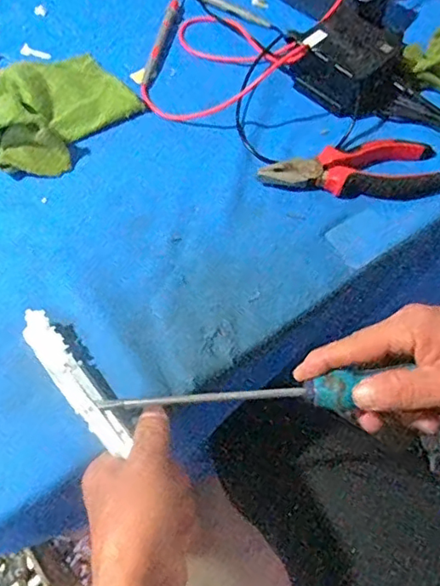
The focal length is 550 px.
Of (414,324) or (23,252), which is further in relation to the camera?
(23,252)

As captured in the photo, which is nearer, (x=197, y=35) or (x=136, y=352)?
(x=136, y=352)

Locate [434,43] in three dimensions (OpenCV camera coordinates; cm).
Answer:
(21.5, -24.9, 55.6)

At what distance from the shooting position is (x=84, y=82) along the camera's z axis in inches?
20.71

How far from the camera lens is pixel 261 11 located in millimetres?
594

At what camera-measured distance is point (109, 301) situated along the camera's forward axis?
1.376ft

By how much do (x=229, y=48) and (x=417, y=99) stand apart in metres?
0.19

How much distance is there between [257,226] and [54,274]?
0.17 m

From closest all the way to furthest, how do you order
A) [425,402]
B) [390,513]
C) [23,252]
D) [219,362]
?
[425,402]
[219,362]
[23,252]
[390,513]

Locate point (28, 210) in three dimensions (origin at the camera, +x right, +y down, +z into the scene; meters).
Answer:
(-0.161, -0.069, 0.457)

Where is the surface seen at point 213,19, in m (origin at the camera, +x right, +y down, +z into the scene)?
(-0.007, -0.289, 0.584)

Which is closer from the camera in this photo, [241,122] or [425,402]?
[425,402]

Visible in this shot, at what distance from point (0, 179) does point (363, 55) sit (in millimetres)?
342

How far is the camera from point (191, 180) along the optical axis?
485 mm

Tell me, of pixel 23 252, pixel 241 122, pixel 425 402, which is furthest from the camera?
pixel 241 122

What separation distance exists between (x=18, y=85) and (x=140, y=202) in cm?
16.8

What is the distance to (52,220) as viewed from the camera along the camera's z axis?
454mm

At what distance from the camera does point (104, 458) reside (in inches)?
13.74

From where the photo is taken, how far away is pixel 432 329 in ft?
1.09

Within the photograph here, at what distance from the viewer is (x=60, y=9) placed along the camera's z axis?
0.58 metres

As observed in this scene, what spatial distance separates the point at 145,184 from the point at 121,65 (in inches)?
5.86

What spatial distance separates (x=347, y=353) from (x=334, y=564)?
1.001 feet

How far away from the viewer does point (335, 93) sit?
1.705ft
